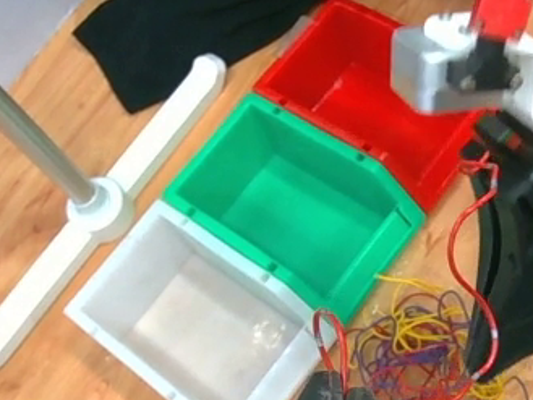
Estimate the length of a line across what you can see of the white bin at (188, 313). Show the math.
Real span ≈ 11.8 cm
Opposite edges: (153, 386), (249, 262)
Apparent span = √((249 − 153)² + (386 − 262)²) = 157 px
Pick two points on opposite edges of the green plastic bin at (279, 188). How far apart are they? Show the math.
Real span ≈ 18.3 cm
Opposite edges: (211, 138), (387, 265)
Apparent span = √((387 − 211)² + (265 − 138)²) = 217 px
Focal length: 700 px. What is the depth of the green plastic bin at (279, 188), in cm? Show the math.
Distance = focal length × real span / apparent span = 700 × 18.3 / 217 = 59.0 cm
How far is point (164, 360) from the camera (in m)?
0.610
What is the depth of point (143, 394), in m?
0.604
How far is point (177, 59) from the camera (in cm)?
70.0
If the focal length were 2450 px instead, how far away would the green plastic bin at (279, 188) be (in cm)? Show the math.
Distance = focal length × real span / apparent span = 2450 × 18.3 / 217 = 206.6 cm
